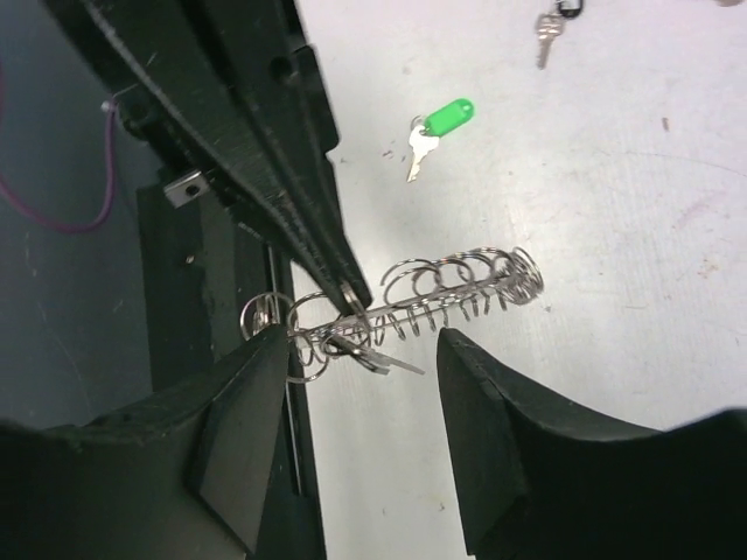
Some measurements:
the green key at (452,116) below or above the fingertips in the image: above
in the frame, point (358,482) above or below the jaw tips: below
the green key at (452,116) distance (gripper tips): 32.4 cm
